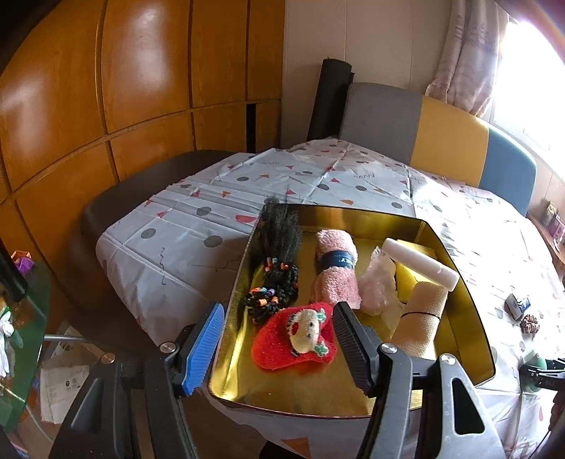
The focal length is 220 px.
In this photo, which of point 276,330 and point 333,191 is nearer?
point 276,330

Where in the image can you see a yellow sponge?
(413, 274)

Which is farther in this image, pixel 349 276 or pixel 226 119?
pixel 226 119

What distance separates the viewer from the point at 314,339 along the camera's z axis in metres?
0.17

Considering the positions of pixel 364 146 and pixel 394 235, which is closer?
pixel 394 235

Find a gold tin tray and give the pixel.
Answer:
[470,304]

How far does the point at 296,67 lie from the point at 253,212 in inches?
51.11

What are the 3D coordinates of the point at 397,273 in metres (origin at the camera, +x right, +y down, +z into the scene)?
(0.152, 0.034, 0.245)

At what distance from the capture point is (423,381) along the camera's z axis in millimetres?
57

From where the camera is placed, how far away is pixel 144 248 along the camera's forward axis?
31.5cm

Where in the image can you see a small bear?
[295, 341]

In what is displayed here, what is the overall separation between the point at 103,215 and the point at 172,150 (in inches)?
18.19

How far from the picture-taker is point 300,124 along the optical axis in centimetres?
130.5

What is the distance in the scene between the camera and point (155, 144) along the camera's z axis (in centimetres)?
66.3

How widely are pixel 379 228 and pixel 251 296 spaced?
23.3 cm

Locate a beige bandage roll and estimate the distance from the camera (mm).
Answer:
(422, 318), 170 mm

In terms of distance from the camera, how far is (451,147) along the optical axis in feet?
2.21

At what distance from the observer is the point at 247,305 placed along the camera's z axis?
240 mm

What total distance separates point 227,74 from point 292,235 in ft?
3.25

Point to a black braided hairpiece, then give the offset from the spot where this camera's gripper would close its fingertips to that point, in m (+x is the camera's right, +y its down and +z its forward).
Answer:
[277, 258], offset (0.000, -0.021, 0.130)

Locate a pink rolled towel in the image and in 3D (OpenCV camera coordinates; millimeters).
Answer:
(335, 270), at (65, 27, 234)

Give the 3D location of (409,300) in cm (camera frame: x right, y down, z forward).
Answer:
(14.4, 5.8, 20.0)

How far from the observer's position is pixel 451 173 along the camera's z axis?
72.5cm
